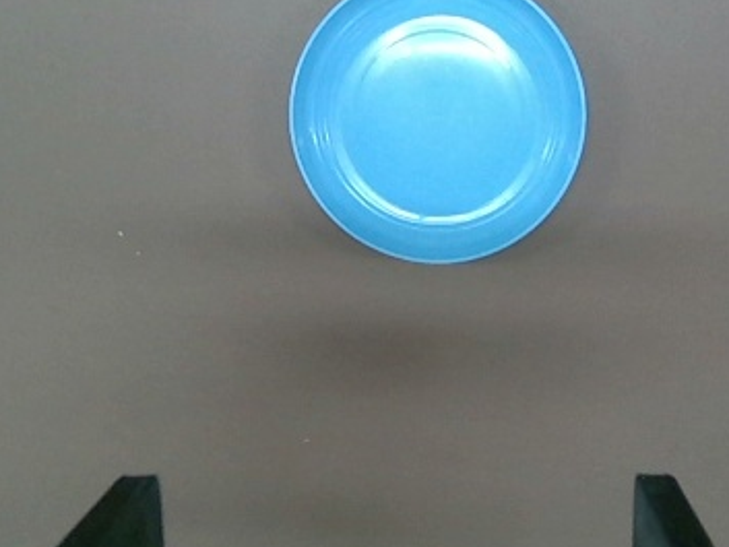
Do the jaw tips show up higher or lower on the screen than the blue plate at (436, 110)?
Lower.
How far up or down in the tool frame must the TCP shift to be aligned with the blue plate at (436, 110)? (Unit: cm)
8.3cm up.
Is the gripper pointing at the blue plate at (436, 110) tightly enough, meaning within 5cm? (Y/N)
N.
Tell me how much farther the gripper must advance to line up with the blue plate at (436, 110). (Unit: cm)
About 39.3cm.
